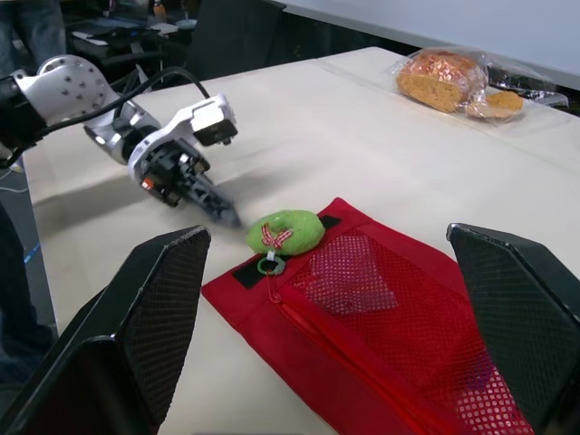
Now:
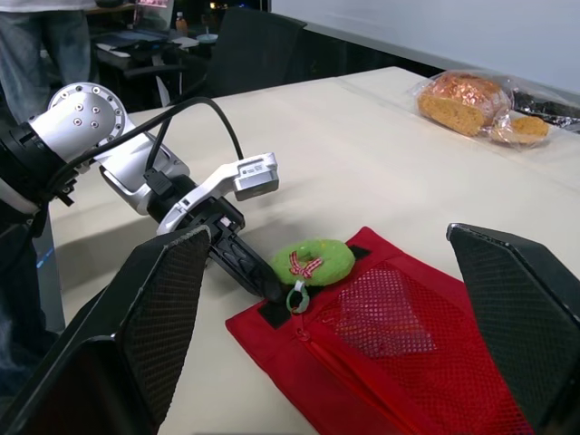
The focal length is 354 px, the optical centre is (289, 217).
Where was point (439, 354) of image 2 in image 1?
[401, 310]
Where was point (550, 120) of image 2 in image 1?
[525, 94]
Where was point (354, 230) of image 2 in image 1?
[327, 202]
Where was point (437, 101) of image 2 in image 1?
[415, 78]
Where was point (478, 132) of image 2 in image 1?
[456, 108]
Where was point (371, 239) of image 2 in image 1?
[342, 209]
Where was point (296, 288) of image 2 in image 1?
[268, 258]
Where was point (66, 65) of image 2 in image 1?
[40, 54]
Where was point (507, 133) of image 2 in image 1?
[482, 108]
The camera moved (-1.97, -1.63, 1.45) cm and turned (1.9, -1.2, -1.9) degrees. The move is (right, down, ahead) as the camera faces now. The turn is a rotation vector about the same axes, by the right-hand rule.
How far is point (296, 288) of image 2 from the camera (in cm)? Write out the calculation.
Same point in image 1: (268, 258)
Lens distortion: small
Without the rotation = (268, 258) rotated by (-1.9, 1.2, 1.9) degrees = (274, 269)
Parallax in x = 274 - 296 = -22 px
Pixels from centre = 274 - 289 = -15 px
Depth = (focal length × move right - pixels from centre × move ahead) / parallax = (354 × (-1.97) - (-15) × 1.45) / (-22) = (-697.38 - (-21.75)) / (-22) = -675.63 / (-22) = 30.7 cm
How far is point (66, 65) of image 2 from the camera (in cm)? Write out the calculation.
Same point in image 1: (40, 54)
Lens distortion: small
Without the rotation = (40, 54) rotated by (-1.9, 1.2, 1.9) degrees = (60, 62)
Parallax in x = 60 - 66 = -6 px, too small to triangulate
Depth by eye ≈ 110.6 cm
